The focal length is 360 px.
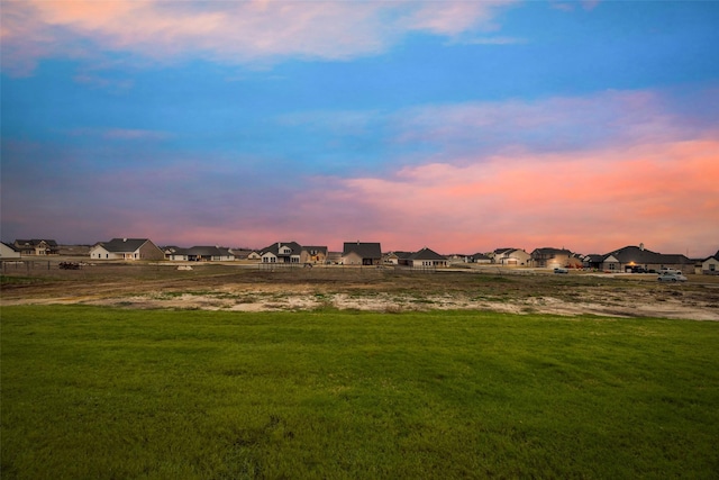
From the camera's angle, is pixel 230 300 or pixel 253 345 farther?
pixel 230 300

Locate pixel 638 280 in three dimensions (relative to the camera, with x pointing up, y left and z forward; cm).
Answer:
(-777, -5364, 6994)

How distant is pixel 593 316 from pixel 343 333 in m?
18.0

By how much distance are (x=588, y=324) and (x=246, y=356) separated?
16.1 meters

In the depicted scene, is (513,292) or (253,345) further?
(513,292)

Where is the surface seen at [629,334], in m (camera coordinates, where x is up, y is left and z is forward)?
(-4.02, -11.52, 15.52)

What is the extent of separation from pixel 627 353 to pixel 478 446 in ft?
29.4

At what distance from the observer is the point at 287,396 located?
859 cm

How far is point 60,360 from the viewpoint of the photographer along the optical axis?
10758mm

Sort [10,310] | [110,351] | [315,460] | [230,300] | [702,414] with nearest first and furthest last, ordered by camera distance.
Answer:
[315,460], [702,414], [110,351], [10,310], [230,300]

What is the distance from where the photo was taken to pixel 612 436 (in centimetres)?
705

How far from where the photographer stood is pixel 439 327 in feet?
52.9

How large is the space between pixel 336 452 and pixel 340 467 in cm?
37

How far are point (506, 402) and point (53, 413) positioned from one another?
9.79 metres

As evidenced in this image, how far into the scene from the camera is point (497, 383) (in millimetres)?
9508

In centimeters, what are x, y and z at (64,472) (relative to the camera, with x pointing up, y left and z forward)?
(-373, 473, 584)

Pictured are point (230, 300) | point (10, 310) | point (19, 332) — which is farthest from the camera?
point (230, 300)

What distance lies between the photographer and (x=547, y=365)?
1095 cm

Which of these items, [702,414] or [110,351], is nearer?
[702,414]

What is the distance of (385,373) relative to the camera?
10195 mm

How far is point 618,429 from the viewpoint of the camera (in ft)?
24.0

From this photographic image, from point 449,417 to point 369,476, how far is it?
2519 millimetres

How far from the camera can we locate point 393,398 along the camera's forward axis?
8617 millimetres
